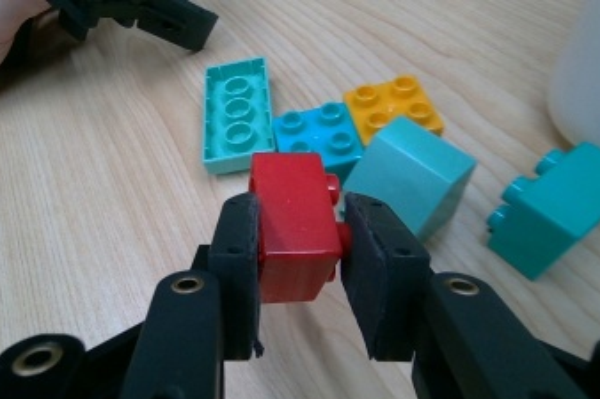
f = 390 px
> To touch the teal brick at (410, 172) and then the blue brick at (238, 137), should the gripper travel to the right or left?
left
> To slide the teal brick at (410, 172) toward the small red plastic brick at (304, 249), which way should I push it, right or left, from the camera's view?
left
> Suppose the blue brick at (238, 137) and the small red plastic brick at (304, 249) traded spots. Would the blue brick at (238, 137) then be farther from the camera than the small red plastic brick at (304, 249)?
no
